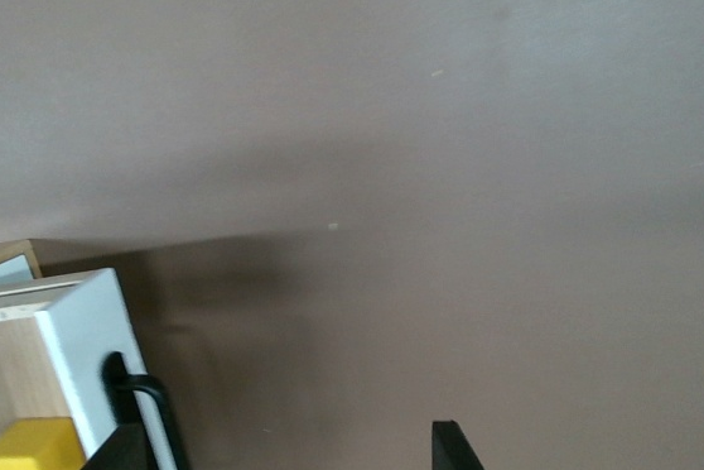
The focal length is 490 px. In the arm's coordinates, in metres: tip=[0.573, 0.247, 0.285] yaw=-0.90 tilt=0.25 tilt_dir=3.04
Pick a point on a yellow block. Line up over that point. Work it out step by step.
Yellow block: at (38, 452)
Where the gripper would land: (362, 224)
Gap right in the picture ~ -0.221 m
Gap up in the picture ~ -0.136 m
Picture right, in the arm's axes = (cos(yaw), sin(yaw)) = (cos(-0.90), sin(-0.90)) = (0.622, -0.783)
Picture up, in the arm's axes = (-sin(yaw), cos(yaw)) = (0.783, 0.622)
Move = gap right * picture right + gap up * picture up = -0.221 * (0.622, -0.783) + (-0.136) * (0.783, 0.622) = (-0.244, 0.088) m
Target = tip + move = (0.573, 0.247) + (-0.244, 0.088) = (0.329, 0.335) m
Distance to move = sqrt((-0.244)**2 + 0.088**2) = 0.259 m
Already lined up (within 0.02 m)? 0.259 >= 0.02, so no
